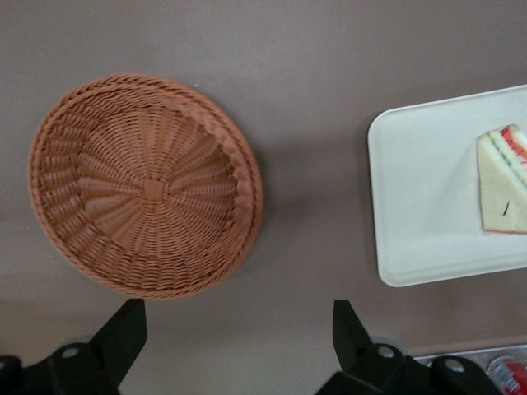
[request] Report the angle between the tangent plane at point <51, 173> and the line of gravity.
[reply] Around 31 degrees.
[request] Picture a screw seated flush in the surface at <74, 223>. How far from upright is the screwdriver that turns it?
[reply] Around 55 degrees.
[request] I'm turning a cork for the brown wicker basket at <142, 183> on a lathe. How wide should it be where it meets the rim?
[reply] Around 275 mm.
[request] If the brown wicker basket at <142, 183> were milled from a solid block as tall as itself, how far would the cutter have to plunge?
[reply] Around 46 mm.
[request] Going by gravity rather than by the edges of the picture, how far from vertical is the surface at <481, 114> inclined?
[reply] Around 90 degrees.
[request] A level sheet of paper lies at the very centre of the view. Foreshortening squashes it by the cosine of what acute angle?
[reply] Around 18 degrees.
